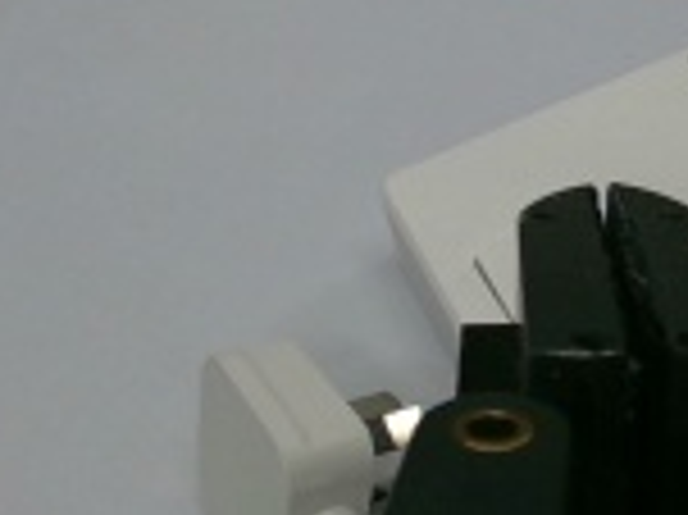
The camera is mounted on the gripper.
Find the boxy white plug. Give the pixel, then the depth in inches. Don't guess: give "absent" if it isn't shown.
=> column 284, row 448, 6 in
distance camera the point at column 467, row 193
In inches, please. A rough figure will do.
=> 8 in
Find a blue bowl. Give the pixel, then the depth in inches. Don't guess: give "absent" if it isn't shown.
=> absent
